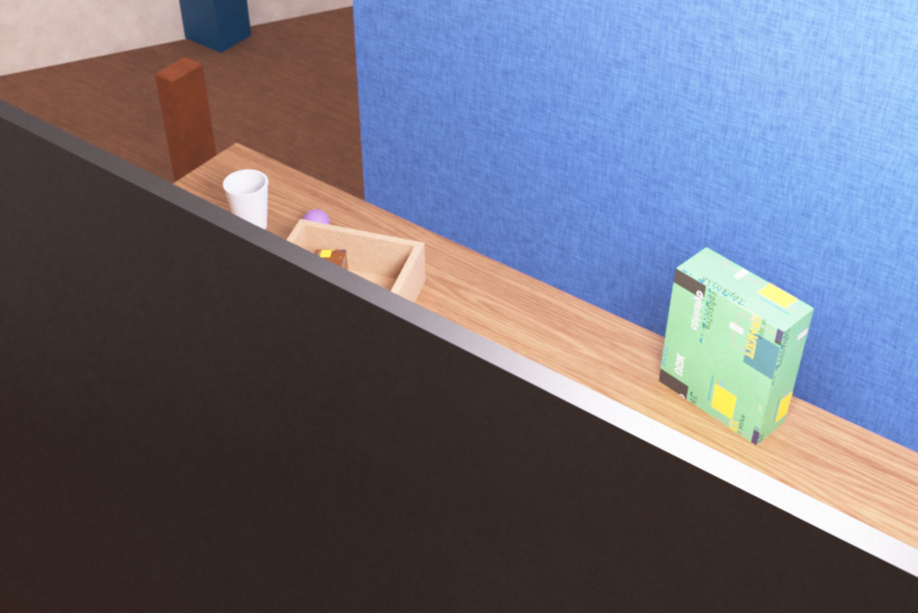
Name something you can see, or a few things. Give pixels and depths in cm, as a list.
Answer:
- box (733, 344): 157.5 cm

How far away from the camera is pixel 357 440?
1.09 meters

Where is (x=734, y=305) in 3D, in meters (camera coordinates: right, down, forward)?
(0.345, -0.001, 1.540)

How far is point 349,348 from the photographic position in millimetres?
1018

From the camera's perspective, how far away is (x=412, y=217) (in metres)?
2.55

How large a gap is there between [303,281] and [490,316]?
2.756ft

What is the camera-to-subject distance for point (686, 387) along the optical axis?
168.4cm

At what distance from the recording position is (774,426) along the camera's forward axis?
1.64 metres

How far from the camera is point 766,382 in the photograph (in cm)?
156.2

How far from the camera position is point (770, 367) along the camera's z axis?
1.54m

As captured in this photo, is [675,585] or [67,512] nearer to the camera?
[675,585]

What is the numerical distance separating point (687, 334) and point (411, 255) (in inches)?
17.01

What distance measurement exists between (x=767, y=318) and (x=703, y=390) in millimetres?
183

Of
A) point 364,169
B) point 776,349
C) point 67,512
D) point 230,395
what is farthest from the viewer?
point 364,169

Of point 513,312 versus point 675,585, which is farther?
point 513,312

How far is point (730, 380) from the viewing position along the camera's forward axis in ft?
5.29

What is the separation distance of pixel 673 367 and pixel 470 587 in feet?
2.17

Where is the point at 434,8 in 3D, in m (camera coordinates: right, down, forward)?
(-0.044, -0.530, 2.190)
